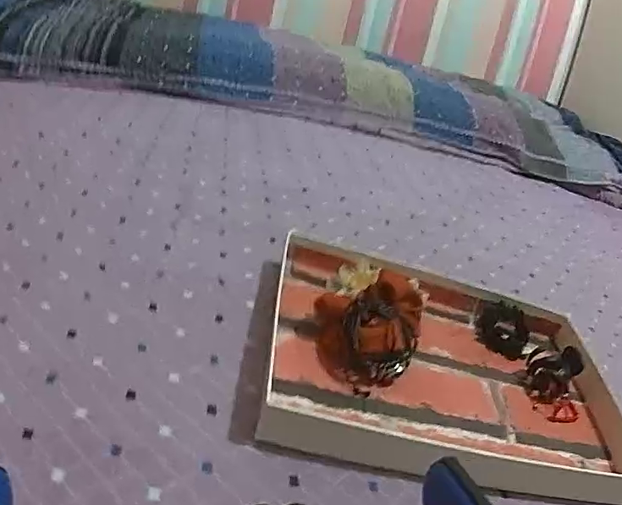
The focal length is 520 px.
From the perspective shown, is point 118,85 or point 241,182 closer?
point 241,182

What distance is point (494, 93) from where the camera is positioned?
55.82 inches

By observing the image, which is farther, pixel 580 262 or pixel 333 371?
pixel 580 262

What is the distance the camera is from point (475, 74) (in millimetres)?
1755

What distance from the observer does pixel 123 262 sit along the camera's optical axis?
0.45 meters

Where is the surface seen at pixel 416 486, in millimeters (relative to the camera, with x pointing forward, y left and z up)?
(309, -73, -148)

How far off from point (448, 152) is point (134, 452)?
1.06m

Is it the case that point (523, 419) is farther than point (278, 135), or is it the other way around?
point (278, 135)

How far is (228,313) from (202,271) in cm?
6.4

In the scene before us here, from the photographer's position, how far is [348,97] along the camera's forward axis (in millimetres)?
1107

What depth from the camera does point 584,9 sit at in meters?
1.65

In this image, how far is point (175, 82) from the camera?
101.4 centimetres

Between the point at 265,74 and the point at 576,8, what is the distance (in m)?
1.39

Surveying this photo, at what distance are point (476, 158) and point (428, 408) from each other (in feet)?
3.07

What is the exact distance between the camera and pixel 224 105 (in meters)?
1.03

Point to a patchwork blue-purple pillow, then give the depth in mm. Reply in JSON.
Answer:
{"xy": [213, 43], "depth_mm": 1057}

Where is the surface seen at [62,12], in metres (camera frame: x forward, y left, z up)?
(1.054, 0.561, 0.597)

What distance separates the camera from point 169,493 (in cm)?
25.3
